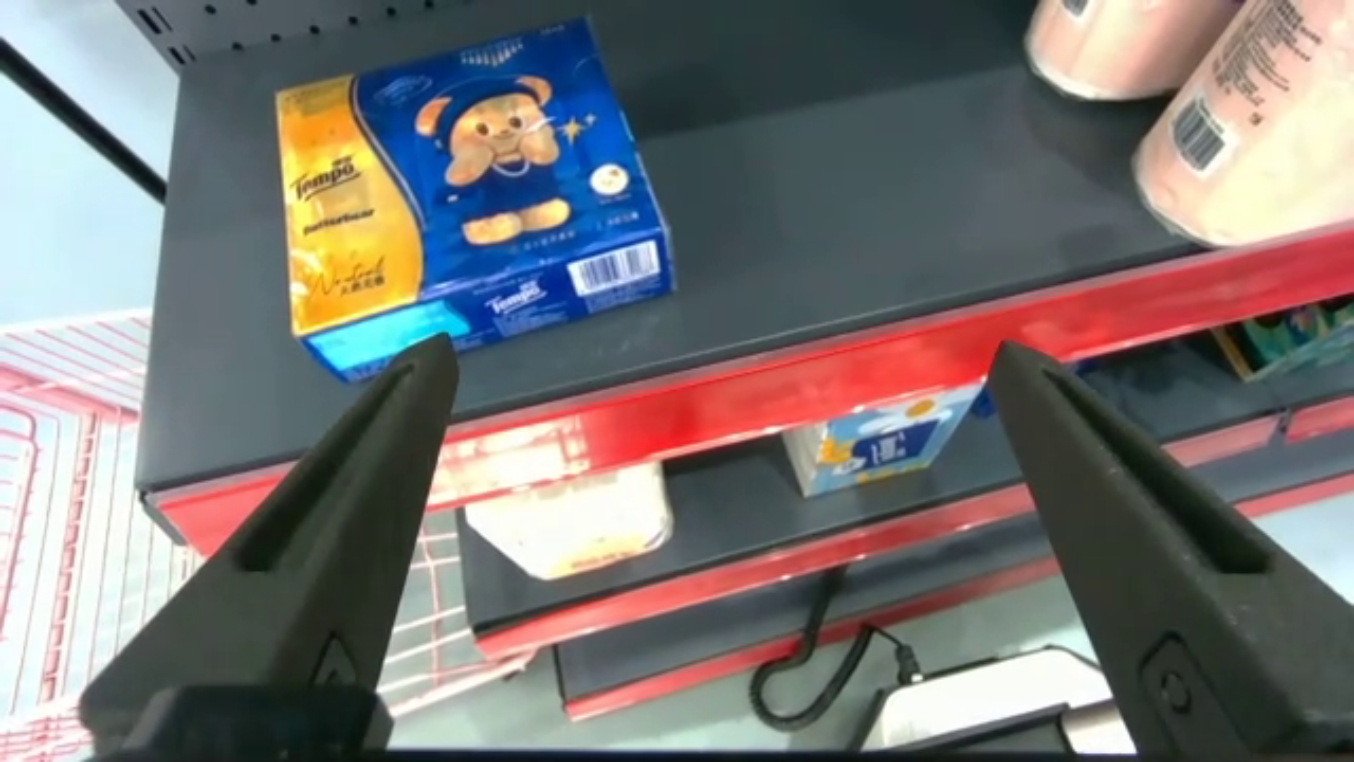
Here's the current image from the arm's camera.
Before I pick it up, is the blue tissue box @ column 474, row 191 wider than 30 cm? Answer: nope
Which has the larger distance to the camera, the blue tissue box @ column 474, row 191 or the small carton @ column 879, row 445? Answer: the small carton
